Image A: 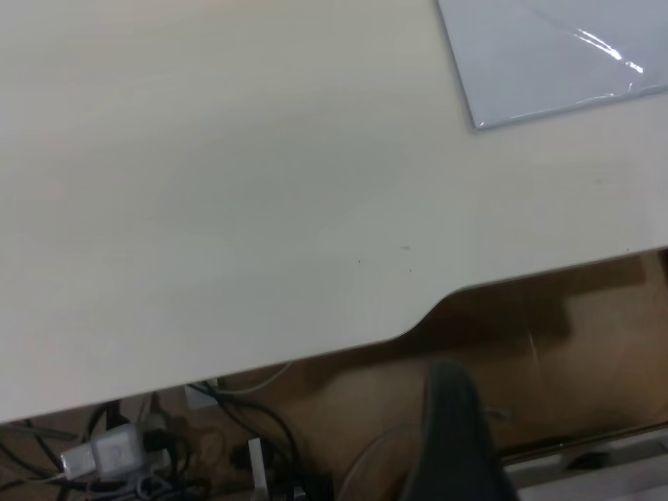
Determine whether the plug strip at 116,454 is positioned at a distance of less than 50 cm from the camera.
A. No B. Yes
A

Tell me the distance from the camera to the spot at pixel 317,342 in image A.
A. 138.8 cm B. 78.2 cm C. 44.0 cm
C

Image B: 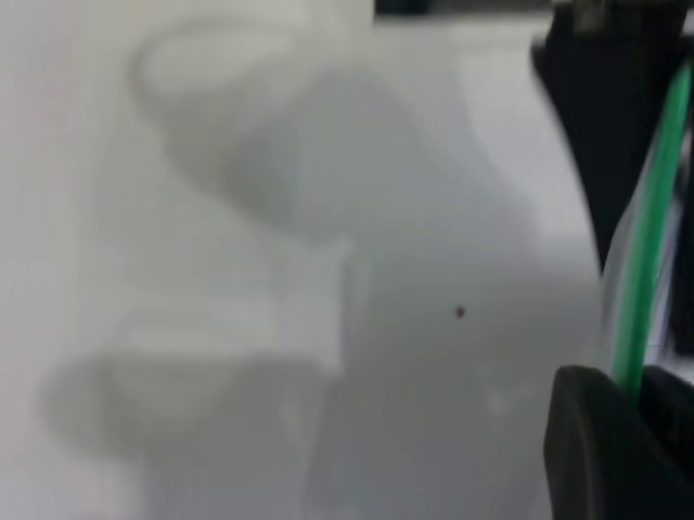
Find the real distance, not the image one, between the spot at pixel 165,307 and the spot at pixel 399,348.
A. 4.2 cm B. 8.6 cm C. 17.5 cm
B

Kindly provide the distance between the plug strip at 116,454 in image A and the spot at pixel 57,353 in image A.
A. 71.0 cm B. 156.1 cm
A

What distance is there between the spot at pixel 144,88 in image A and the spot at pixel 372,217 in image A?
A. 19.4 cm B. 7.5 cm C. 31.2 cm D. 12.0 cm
A

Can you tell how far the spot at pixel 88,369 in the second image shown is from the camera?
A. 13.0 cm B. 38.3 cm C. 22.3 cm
C

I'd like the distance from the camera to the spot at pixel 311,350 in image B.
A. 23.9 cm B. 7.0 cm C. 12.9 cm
A

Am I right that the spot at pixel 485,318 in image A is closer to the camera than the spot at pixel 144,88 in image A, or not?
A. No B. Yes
A

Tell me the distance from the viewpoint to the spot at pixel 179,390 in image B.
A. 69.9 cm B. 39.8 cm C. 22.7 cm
C

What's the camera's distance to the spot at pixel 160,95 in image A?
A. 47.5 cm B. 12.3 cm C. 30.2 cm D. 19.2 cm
A

